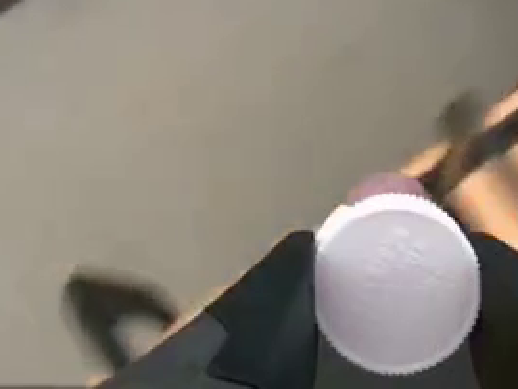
Operator: Quick one: is the white-capped pink bottle under 0.01 m wide? Answer in JSON.
Robot: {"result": false}
